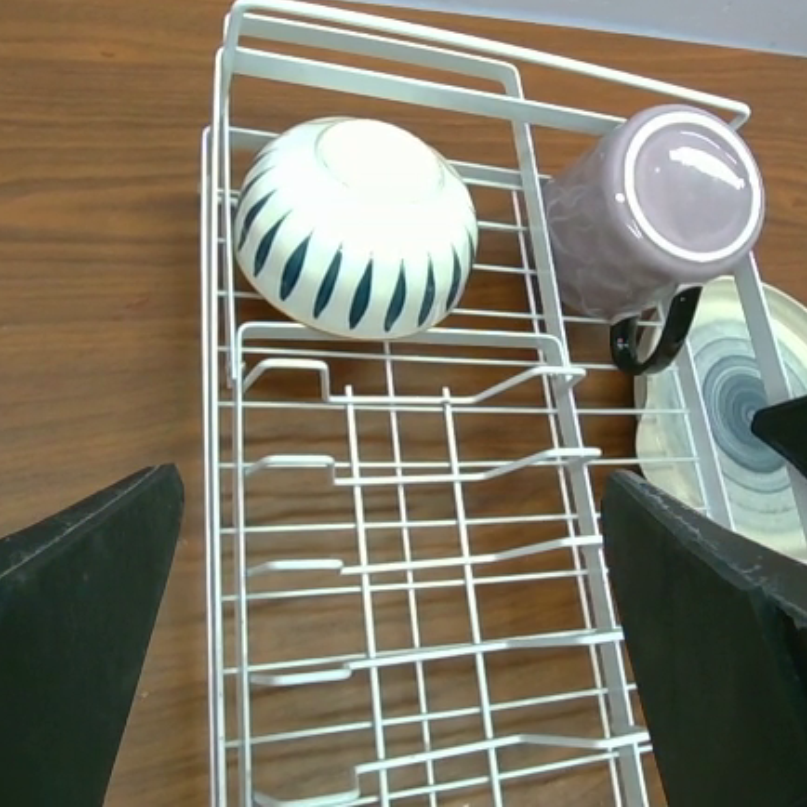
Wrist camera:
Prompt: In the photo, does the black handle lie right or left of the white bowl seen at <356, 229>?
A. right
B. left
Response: A. right

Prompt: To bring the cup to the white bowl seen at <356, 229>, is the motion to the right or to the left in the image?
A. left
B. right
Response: A. left

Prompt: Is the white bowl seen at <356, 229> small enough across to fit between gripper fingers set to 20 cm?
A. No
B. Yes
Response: B. Yes

